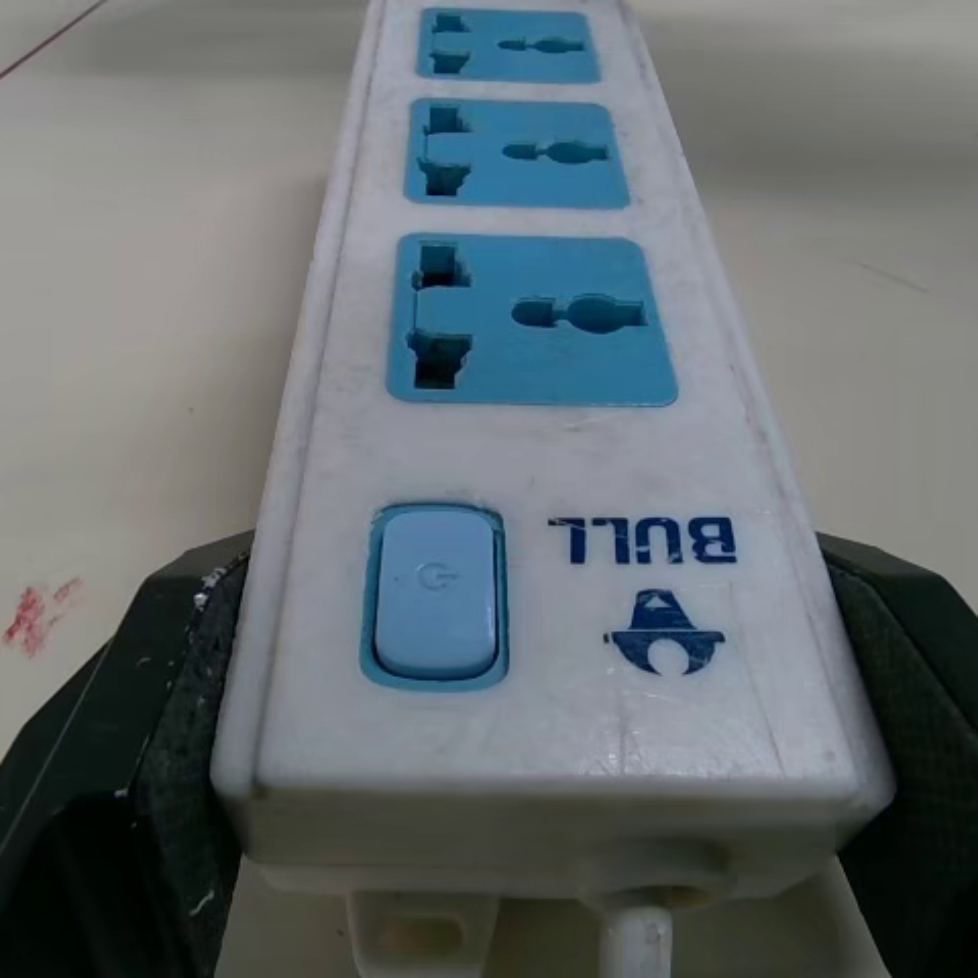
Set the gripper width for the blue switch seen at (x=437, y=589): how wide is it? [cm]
1.1 centimetres
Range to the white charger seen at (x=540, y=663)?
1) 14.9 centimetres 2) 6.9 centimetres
2
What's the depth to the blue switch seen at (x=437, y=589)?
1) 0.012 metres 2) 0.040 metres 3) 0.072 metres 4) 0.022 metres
3
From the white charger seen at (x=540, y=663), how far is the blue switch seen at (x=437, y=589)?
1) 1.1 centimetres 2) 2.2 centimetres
1
